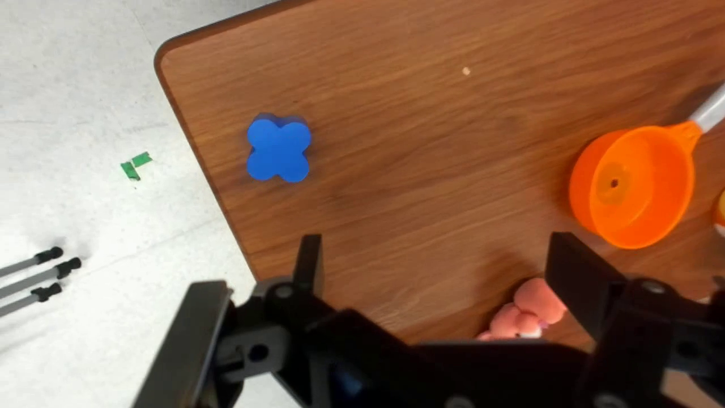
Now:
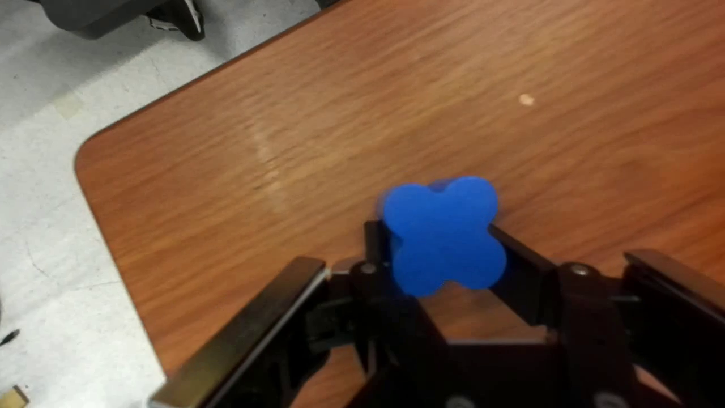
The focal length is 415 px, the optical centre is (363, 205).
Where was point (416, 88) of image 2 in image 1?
[405, 52]
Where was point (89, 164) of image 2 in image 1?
[171, 67]
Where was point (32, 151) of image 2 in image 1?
out of view
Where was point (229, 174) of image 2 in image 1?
[277, 89]
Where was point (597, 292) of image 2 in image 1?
on the gripper
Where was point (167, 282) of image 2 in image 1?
[229, 155]
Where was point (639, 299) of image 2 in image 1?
on the gripper
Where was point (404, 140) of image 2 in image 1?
[392, 84]
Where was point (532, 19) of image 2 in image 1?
[480, 19]
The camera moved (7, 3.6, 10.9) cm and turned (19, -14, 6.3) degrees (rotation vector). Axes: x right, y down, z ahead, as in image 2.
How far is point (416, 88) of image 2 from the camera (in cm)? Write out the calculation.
Same point in image 1: (405, 52)
Lens distortion: small
With the camera's turn undone = (405, 52) rotated by (-19, 14, -6.3) degrees = (497, 183)
Shift in y = 183 - 88 = 95 px
Pixels from centre = 183 - 205 = -22 px
Depth = (focal length × move down - pixels from centre × move ahead) / shift = (415 × 3.6 - (-22) × 10.9) / 95 = (1494 - (-239.8)) / 95 = 1733.8 / 95 = 18.3 cm
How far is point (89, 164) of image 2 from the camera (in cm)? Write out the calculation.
Same point in image 1: (171, 67)
Lens distortion: small
With the camera's turn undone = (171, 67) rotated by (-19, 14, -6.3) degrees = (285, 228)
Shift in x = 285 - 89 = 196 px
Pixels from centre = 285 - 363 = -78 px
Depth = (focal length × move right - pixels from centre × move ahead) / shift = (415 × 7 - (-78) × 10.9) / 196 = (2905 - (-850.2)) / 196 = 3755.2 / 196 = 19.2 cm
